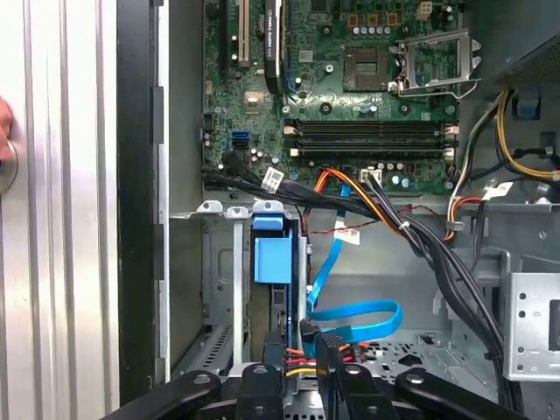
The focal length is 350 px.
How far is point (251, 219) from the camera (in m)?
0.20
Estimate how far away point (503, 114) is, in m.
0.30
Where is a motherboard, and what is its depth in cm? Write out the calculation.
Pixel: (318, 85)
Edges: (204, 94), (456, 98)
Span in the image = √((456 - 204)² + (98 - 94)²) = 252 px
Actual span ≈ 24.1 cm
Distance = focal length · actual span / span in the image = 350 · 24.1 / 252 = 33.5 cm
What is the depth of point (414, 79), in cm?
32.2
